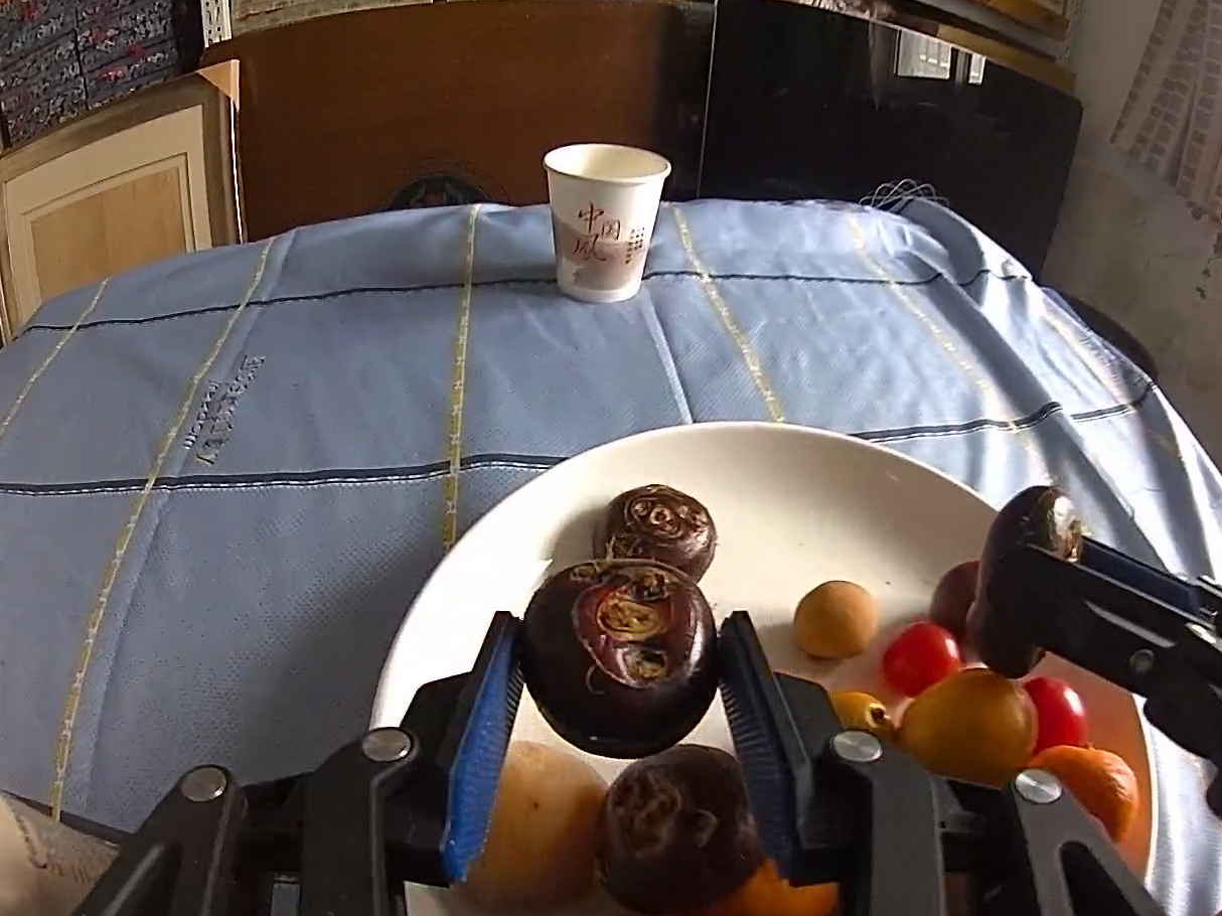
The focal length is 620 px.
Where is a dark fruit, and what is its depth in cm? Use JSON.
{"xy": [614, 651], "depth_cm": 10.6}
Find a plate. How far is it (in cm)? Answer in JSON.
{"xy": [804, 506], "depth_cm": 24.1}
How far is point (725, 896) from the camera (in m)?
0.110
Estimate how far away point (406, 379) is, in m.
0.304
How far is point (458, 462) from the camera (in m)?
0.265
